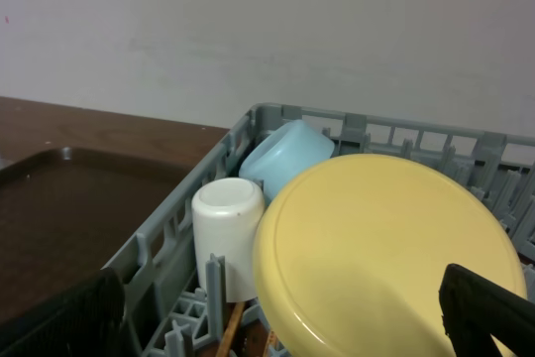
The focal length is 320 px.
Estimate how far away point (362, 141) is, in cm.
47.3
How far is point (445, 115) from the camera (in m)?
0.552
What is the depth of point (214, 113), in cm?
63.9
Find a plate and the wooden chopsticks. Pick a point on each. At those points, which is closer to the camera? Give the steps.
Plate: at (387, 253), depth ≈ 21.0 cm
Wooden chopsticks: at (227, 332), depth ≈ 24.8 cm
Comparison: 21.0 < 24.8
Answer: plate
